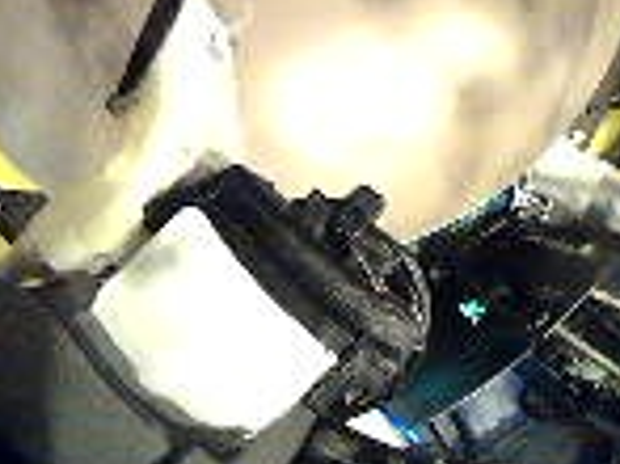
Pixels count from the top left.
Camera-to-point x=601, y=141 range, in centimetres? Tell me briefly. Depth: 198.7 centimetres.
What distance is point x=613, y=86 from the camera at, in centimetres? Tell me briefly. It's about 172.9 centimetres away.
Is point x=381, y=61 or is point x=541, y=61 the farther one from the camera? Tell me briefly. Point x=541, y=61 lies farther out.
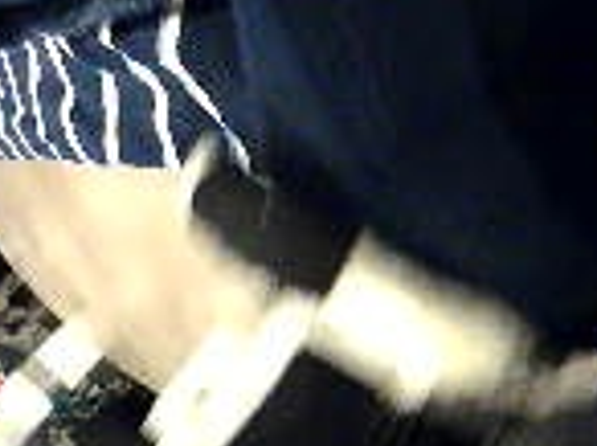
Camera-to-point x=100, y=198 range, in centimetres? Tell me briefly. Depth: 15.5 centimetres.
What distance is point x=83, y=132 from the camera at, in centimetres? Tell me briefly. It's about 11.2 centimetres away.
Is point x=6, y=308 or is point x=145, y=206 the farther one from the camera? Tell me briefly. Point x=6, y=308 lies farther out.
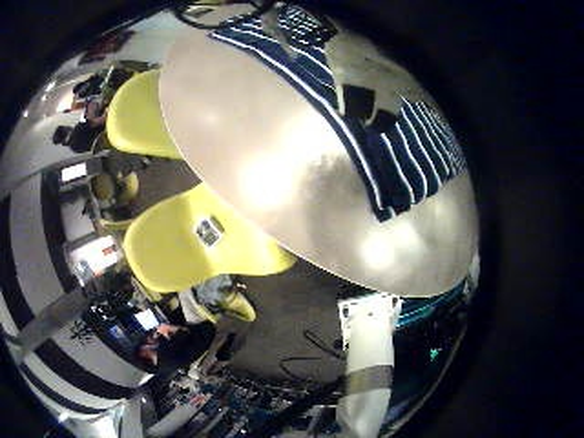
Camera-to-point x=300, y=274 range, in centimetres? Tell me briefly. Depth: 100.6 centimetres.
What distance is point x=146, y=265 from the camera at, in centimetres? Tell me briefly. It's about 56.5 centimetres away.
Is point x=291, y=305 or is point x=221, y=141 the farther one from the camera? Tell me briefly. Point x=291, y=305 lies farther out.
